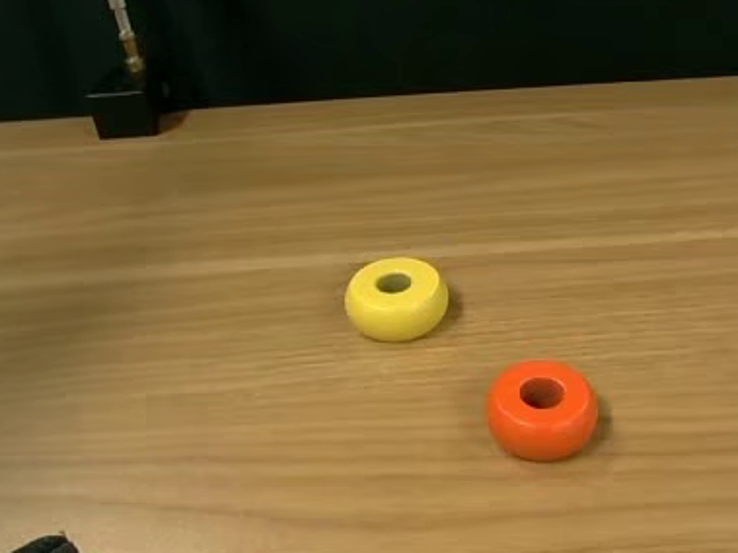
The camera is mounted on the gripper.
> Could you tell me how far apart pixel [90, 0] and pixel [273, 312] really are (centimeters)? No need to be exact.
The distance from pixel [90, 0] to pixel [273, 312] is 46 centimetres.
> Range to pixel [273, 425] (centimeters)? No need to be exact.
Pixel [273, 425] has a depth from the camera of 32 centimetres.
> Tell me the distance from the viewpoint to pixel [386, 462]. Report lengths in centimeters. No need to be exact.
The range from the camera to pixel [386, 462] is 30 centimetres.
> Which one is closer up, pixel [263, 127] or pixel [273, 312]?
Comparing pixel [263, 127] and pixel [273, 312], the smaller distance from the camera belongs to pixel [273, 312].
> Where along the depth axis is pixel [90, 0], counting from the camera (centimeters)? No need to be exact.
Pixel [90, 0] lies at roughly 71 centimetres from the camera.
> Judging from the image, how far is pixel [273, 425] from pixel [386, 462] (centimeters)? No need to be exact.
Measured point to point, pixel [273, 425] and pixel [386, 462] are 5 centimetres apart.
